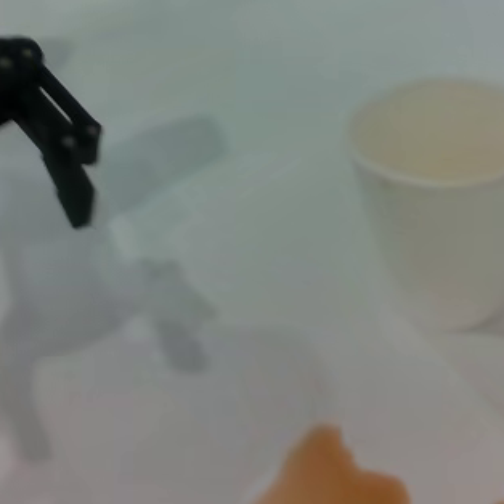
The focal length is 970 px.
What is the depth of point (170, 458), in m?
0.365
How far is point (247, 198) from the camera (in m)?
0.488
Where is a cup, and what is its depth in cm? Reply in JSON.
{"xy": [445, 198], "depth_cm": 35.5}
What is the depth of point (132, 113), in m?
0.566
